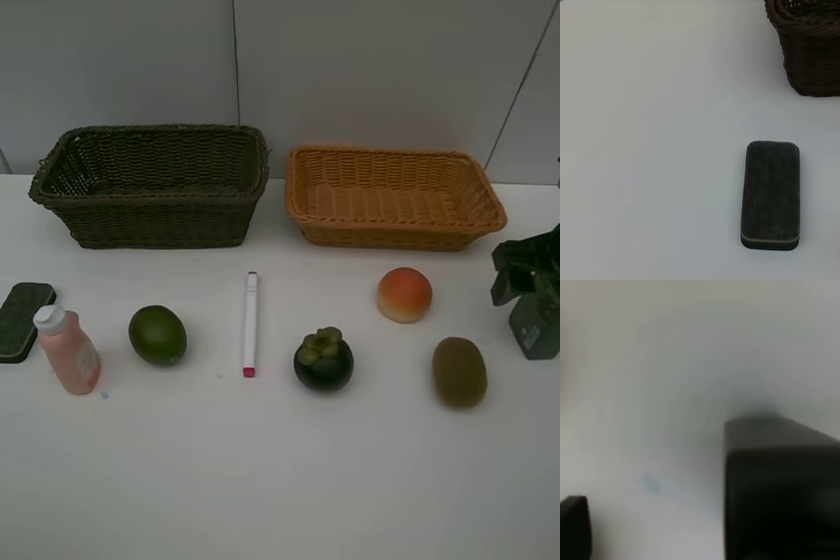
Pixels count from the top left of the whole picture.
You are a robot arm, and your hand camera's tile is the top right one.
Measure the width of the eraser seen at x=772, y=194 from the image. (Unit: cm) Roughly is fine. Don't use digits.
Answer: four centimetres
